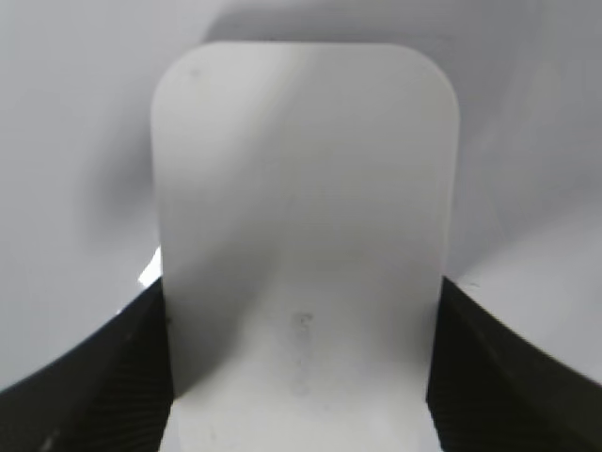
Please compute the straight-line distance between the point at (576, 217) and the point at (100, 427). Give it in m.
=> Looks like 0.146 m.
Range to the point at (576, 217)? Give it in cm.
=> I'd say 15.1 cm.
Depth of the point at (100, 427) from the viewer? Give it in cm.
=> Estimated at 7.1 cm.
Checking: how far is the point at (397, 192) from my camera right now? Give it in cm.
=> I'd estimate 9.3 cm.
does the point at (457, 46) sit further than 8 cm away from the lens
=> Yes
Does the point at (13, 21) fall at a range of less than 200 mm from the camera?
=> Yes
